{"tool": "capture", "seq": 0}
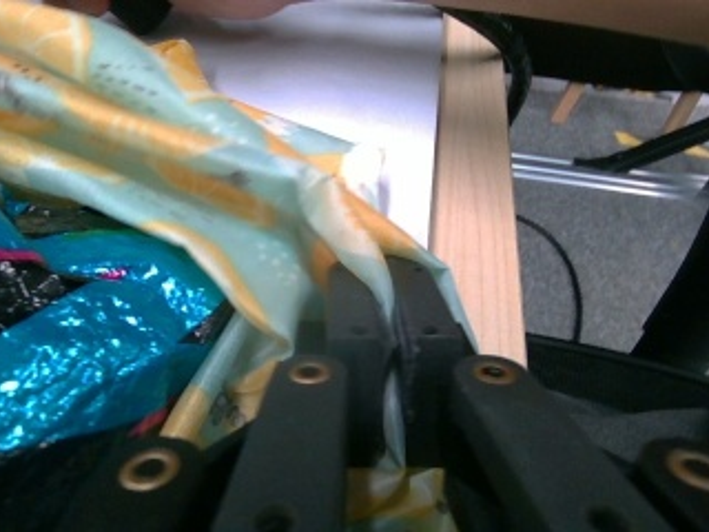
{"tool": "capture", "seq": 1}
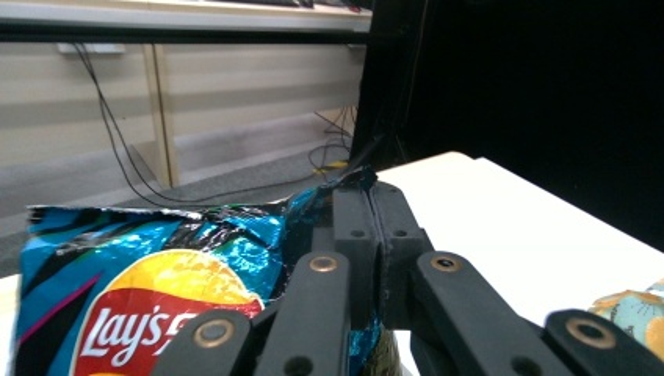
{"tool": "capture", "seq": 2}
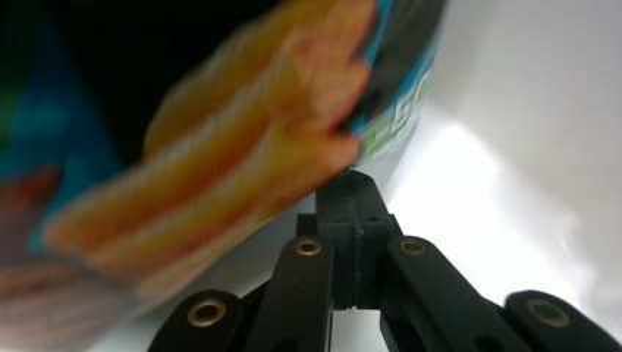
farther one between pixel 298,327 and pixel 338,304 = pixel 338,304
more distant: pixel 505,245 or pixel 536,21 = pixel 505,245
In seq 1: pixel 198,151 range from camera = 1629 mm
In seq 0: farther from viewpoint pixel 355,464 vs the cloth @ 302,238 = the cloth @ 302,238
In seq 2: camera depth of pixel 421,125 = 150 mm
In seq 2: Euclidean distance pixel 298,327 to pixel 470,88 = 124 mm
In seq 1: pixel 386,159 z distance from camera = 1660 mm
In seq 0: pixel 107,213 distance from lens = 120 mm
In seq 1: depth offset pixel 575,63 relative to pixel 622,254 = 688 mm
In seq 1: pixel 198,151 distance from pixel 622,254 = 1588 mm
